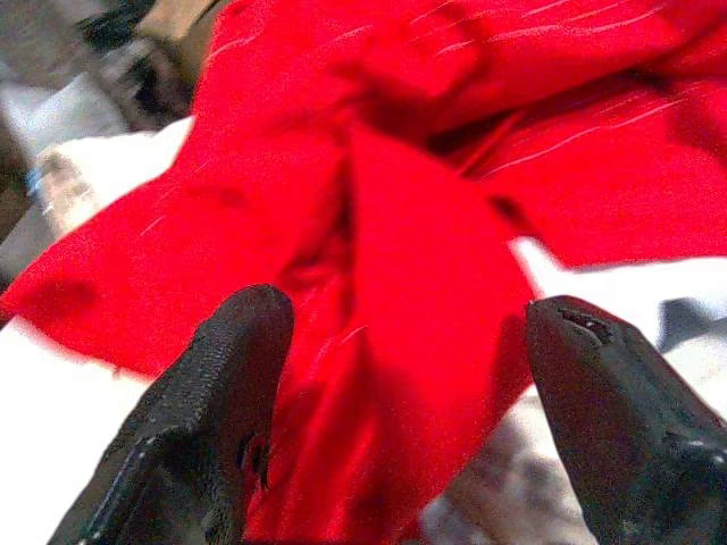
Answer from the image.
The distance from the red cloth at pixel column 385, row 284 to the point at column 367, row 67 is 2.8 in.
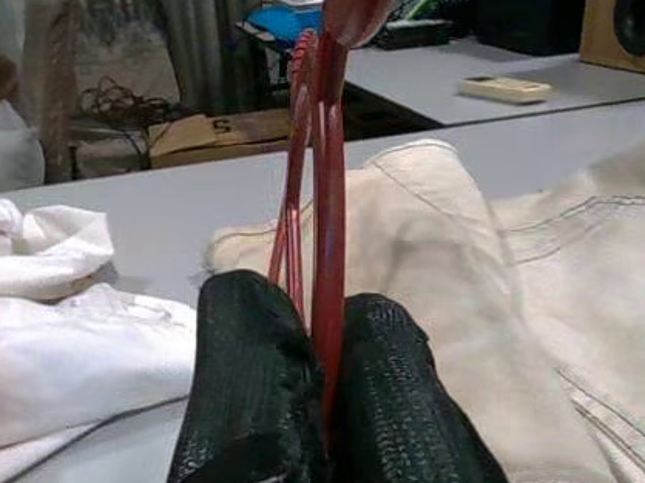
The distance from the point at column 462, row 354 to the point at column 36, row 320 is 8.0 in.
